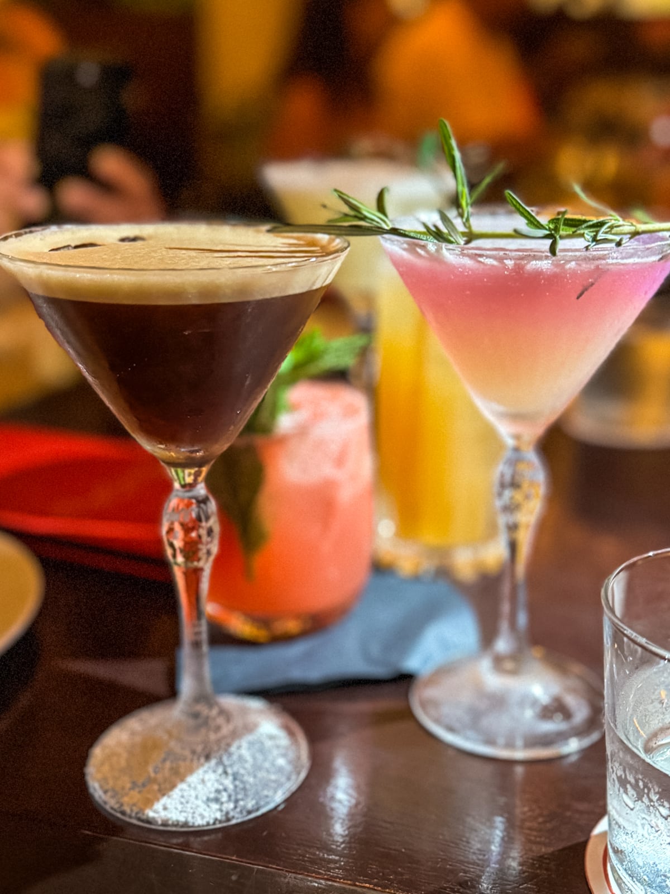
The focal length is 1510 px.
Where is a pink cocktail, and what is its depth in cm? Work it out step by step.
Location: (302, 521)
Edges: (264, 640), (345, 384)
Size in the image = sqrt((345 - 264)**2 + (640 - 384)**2) = 269 px
True size ~ 10.4 cm
Depth = focal length * true size / size in the image = 1510 * 10.4 / 269 = 58.4 cm
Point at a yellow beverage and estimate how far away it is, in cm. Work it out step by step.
Location: (429, 451)
Edges: (388, 263), (453, 571)
Size in the image = sqrt((453 - 388)**2 + (571 - 263)**2) = 315 px
True size ~ 14.3 cm
Depth = focal length * true size / size in the image = 1510 * 14.3 / 315 = 68.5 cm
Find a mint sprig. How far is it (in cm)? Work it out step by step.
Location: (245, 454)
Edges: (245, 572), (321, 334)
Size in the image = sqrt((321 - 245)**2 + (572 - 334)**2) = 250 px
True size ~ 9.6 cm
Depth = focal length * true size / size in the image = 1510 * 9.6 / 250 = 58.0 cm
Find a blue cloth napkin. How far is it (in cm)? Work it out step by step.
Location: (361, 642)
Edges: (214, 679), (473, 612)
Size in the image = sqrt((473 - 214)**2 + (679 - 612)**2) = 268 px
True size ~ 10.3 cm
Depth = focal length * true size / size in the image = 1510 * 10.3 / 268 = 58.0 cm
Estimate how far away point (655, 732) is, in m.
0.44
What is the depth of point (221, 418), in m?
0.49
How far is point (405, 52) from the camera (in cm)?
155.9
